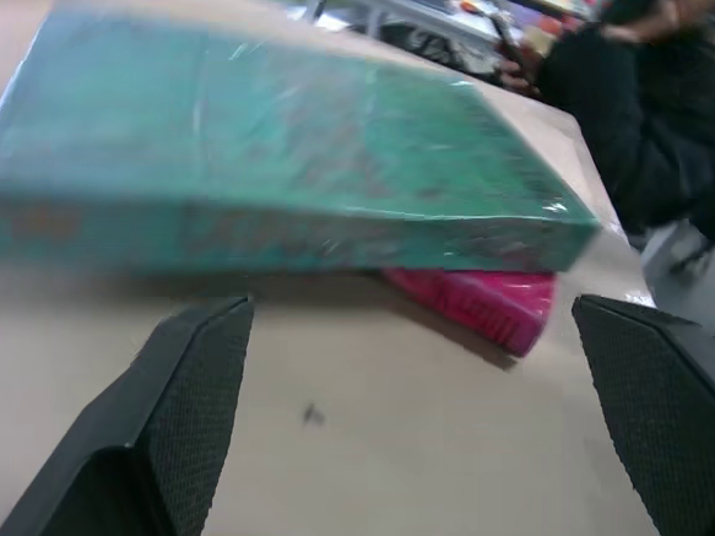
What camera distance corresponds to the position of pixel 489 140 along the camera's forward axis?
288mm

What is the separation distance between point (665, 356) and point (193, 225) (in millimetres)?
146

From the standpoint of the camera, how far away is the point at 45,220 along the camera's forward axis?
15.4 centimetres

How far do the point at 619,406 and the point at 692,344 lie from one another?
0.020 metres

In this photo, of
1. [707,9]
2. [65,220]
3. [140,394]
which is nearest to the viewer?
[140,394]

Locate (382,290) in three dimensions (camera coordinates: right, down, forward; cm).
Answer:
(1.1, 1.0, 21.7)

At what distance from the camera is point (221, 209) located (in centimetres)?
17.1

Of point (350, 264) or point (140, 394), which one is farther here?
point (350, 264)

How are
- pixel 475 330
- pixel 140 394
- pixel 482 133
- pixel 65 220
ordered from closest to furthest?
pixel 140 394, pixel 65 220, pixel 475 330, pixel 482 133

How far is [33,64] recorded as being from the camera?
20.9 cm

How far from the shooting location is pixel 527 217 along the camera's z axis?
0.216 m

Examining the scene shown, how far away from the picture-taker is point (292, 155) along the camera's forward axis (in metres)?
0.212

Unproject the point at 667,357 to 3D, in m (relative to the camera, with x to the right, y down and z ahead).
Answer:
(0.046, 0.013, 0.070)

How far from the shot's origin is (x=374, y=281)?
219 mm

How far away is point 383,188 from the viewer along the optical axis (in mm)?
210

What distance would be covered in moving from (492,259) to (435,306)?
3.3 centimetres

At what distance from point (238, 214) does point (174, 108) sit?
0.252ft

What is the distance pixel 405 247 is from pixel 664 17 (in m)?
1.034

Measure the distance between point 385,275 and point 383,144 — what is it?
0.234 ft

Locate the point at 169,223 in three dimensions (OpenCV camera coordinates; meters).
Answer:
(-0.064, -0.015, 0.167)

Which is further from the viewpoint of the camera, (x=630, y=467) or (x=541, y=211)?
(x=541, y=211)

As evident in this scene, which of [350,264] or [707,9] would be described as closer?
[350,264]

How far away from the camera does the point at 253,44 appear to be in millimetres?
293
